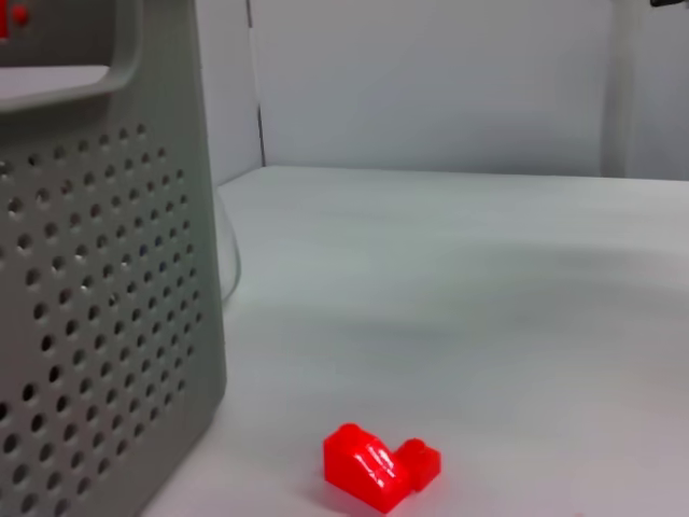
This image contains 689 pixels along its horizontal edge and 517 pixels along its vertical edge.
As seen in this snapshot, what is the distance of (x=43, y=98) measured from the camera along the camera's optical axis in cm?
17.4

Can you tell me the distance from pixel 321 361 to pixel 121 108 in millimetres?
187

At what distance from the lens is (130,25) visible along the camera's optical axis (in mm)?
206

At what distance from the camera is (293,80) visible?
0.788 metres

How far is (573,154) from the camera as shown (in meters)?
0.724

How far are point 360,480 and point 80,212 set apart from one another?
14.0 cm

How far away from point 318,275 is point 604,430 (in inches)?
9.37

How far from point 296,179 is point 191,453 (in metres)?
0.504

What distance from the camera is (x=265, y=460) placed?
0.281 metres

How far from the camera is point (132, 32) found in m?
0.207

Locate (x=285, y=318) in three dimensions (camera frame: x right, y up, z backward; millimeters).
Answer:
(-32, -35, -411)

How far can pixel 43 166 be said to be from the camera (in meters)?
0.184

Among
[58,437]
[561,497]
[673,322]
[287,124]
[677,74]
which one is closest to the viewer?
[58,437]

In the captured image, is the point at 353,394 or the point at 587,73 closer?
the point at 353,394

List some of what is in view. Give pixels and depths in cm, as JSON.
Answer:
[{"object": "red block", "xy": [378, 467], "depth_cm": 25.1}]

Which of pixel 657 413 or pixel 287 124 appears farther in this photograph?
pixel 287 124

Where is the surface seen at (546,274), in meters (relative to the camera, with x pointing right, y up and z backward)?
(0.144, -0.008, -0.455)

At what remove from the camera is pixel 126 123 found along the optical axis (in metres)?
0.218
